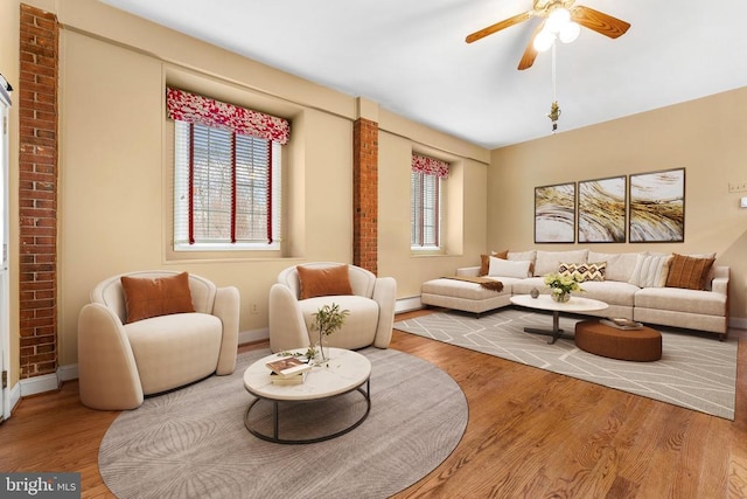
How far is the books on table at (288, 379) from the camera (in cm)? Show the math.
Opposite edges: (269, 377), (307, 376)
Actual size ≈ 19.9 cm
Size in pixels = √((307 - 269)² + (377 - 376)²) = 38 px
Focal length ≈ 330 px
Depth = focal length · actual size / size in pixels = 330 · 19.9 / 38 = 172.8 cm
